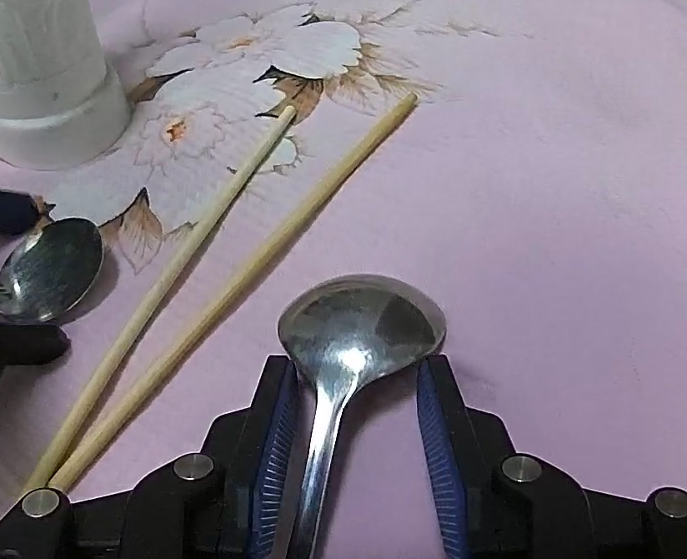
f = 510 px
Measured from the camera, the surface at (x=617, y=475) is 10.7 cm away.
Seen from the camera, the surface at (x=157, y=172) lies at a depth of 18.0 cm.
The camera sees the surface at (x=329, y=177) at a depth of 17.6 cm.
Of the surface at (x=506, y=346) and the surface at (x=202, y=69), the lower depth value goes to the surface at (x=506, y=346).
